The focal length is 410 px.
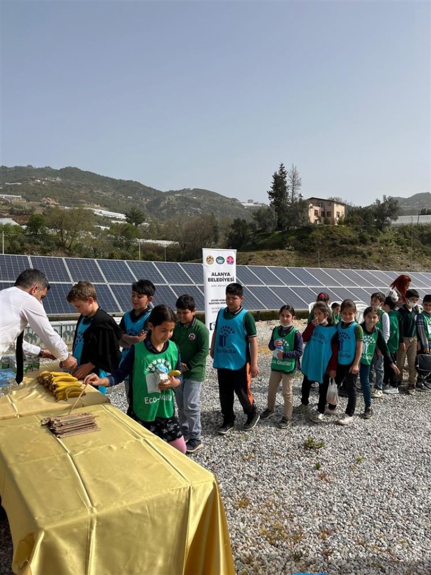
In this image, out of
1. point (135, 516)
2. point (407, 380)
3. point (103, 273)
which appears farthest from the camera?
point (103, 273)

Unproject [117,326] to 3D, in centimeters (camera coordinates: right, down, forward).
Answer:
(-104, 42, 439)

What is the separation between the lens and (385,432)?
634cm

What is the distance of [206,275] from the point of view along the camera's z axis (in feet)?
33.3

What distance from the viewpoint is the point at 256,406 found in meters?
6.48

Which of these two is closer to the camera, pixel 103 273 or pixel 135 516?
pixel 135 516

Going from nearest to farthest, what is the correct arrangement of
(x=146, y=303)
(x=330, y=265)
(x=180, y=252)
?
(x=146, y=303), (x=330, y=265), (x=180, y=252)

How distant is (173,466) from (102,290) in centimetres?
1189

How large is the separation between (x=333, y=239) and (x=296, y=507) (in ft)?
157

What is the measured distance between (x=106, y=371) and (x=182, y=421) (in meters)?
1.84

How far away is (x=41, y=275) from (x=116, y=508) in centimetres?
282

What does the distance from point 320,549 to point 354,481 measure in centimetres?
140

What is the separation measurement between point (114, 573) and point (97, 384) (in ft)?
5.98

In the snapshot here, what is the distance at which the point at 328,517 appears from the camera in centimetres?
403

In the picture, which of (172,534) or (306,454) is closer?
(172,534)

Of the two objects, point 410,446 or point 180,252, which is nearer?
point 410,446

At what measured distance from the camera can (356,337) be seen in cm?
634

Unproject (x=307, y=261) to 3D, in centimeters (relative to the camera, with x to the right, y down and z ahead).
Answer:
(1012, -289, 4528)

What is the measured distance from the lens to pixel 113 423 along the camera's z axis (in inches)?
125

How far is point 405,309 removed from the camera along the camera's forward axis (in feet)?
28.1

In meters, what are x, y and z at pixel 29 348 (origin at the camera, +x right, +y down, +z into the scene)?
(-2.23, 0.73, 4.95)

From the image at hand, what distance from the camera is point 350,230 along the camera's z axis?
52719 mm

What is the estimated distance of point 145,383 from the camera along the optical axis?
362 centimetres
